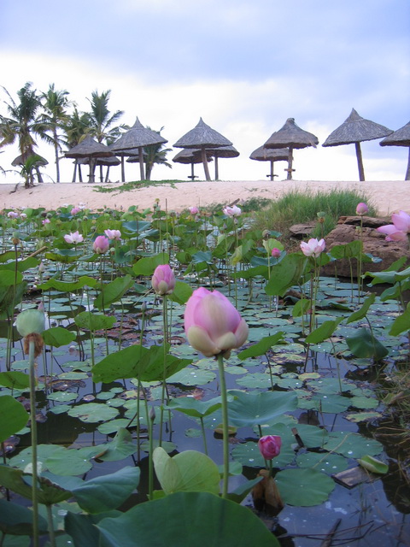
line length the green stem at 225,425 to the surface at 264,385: 0.52 meters
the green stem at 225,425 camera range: 1.28 meters
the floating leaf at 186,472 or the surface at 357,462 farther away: the surface at 357,462
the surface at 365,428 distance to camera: 1.63 meters
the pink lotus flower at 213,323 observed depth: 1.28 meters
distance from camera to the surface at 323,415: 1.68 meters
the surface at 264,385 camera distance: 1.78 meters
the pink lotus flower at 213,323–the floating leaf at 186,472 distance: 0.28 meters
